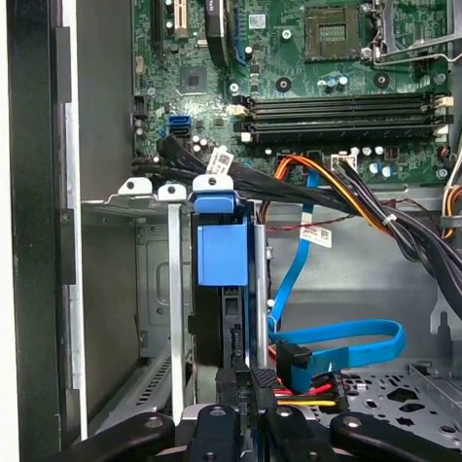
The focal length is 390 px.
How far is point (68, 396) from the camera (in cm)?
16.3
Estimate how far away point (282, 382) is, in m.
0.176
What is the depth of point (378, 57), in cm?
29.1
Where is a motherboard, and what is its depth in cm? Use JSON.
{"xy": [267, 80], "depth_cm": 30.4}
